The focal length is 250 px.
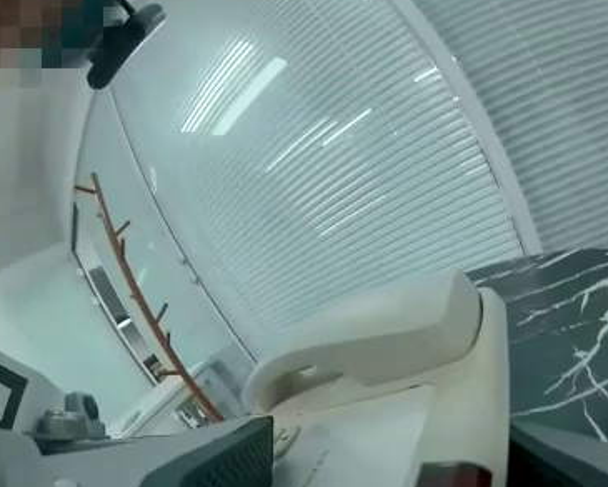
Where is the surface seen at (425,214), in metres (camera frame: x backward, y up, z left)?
(-0.552, 0.079, -0.279)

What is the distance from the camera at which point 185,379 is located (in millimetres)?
995

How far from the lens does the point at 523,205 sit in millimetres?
389

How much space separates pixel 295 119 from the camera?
68.9 centimetres

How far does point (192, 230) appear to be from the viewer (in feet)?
3.440

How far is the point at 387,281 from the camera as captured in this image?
64.1 centimetres

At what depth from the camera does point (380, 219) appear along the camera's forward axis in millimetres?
621

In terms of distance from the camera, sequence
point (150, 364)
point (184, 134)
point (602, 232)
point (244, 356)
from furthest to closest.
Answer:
point (150, 364) > point (244, 356) > point (184, 134) > point (602, 232)

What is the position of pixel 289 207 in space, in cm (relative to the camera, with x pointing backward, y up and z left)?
(-77.0, 10.5, 4.5)

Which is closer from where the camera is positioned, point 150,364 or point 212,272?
point 212,272

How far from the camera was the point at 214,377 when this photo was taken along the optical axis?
4.214ft

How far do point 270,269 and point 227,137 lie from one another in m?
0.447

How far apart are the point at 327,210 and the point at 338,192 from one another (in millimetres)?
61

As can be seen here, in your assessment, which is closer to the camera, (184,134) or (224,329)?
(184,134)

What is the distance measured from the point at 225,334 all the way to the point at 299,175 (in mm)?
784

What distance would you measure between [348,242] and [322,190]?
15.6 cm

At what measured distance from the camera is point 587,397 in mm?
84

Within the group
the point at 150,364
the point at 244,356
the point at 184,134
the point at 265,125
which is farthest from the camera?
the point at 150,364

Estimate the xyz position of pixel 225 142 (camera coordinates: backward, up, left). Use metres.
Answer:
(-0.842, 0.325, 0.258)

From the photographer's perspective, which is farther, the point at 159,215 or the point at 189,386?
the point at 159,215

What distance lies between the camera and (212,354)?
1.249m

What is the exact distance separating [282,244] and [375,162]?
1.240 ft

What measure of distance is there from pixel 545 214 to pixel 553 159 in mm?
122
